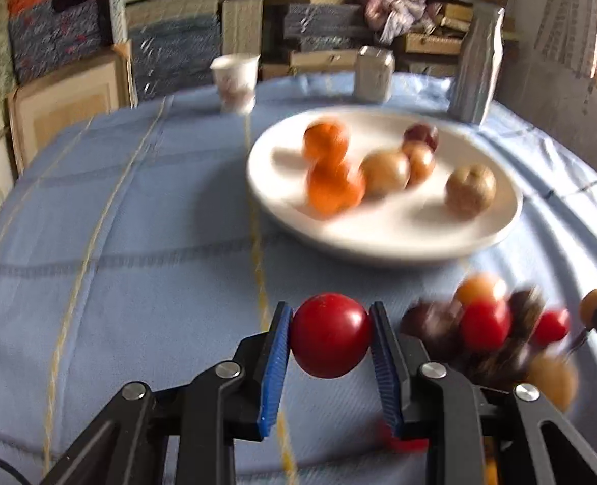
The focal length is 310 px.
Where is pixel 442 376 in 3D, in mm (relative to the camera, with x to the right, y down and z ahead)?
(37, 36, 72)

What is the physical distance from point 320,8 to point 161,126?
1.028m

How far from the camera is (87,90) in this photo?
3.018 ft

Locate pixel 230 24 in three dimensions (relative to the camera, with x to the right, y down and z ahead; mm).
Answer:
(-297, -873, 1021)

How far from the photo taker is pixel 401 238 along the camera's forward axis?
0.232 meters

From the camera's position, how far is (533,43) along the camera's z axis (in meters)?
0.988

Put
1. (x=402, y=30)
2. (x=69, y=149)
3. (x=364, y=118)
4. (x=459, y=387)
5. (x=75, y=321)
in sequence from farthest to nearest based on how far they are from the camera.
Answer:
(x=402, y=30), (x=69, y=149), (x=364, y=118), (x=75, y=321), (x=459, y=387)

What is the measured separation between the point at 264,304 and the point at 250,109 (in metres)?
0.361

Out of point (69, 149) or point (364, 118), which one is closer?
point (364, 118)

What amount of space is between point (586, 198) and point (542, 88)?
1.368 m

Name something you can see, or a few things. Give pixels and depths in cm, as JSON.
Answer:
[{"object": "red fruit", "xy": [331, 336], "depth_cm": 10.6}, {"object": "blue tablecloth", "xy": [131, 230], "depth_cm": 25.6}]

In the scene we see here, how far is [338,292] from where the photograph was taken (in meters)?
0.206

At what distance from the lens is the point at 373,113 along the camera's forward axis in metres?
0.356

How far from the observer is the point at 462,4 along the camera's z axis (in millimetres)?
1036

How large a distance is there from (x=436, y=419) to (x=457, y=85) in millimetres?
514

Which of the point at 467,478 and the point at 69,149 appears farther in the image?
the point at 69,149

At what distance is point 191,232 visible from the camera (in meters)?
0.252

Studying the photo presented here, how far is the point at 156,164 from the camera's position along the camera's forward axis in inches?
13.36
